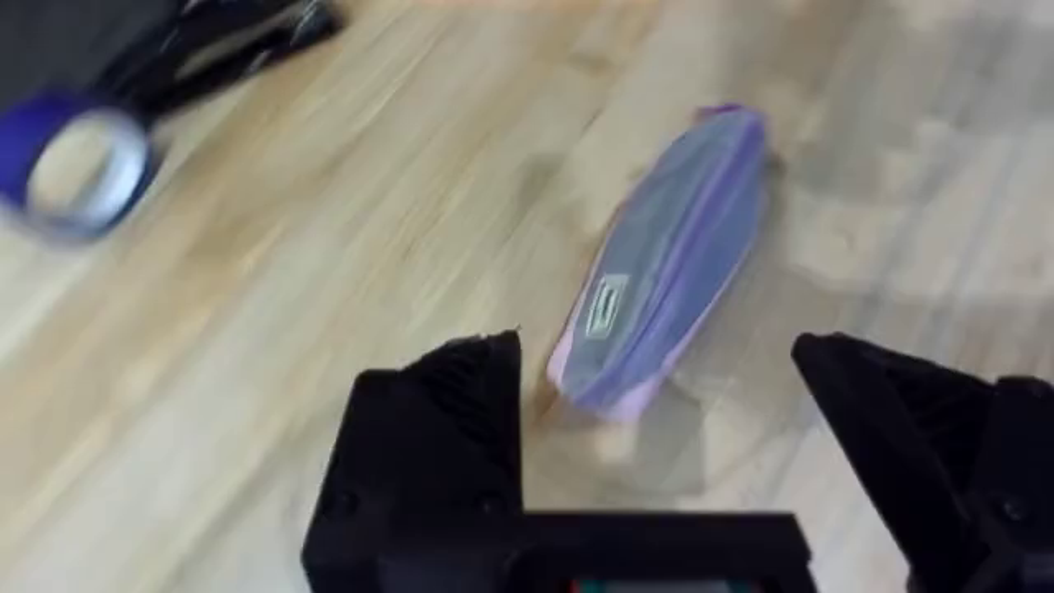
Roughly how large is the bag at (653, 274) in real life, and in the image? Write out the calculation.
Actual size ~ 20.9 cm
Endpoints: (570, 400), (760, 115)
Apparent size = sqrt((760 - 570)**2 + (400 - 115)**2) = 343 px
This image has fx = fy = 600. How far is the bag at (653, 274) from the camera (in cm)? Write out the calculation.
Distance from the camera = focal length * actual size / apparent size = 600 * 20.9 / 343 = 36.6 cm
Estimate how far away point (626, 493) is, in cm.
39.8
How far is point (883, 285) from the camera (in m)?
0.44
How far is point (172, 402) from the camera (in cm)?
39.7
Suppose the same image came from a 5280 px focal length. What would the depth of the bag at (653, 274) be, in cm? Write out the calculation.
Distance from the camera = focal length * actual size / apparent size = 5280 * 20.9 / 343 = 321.7 cm
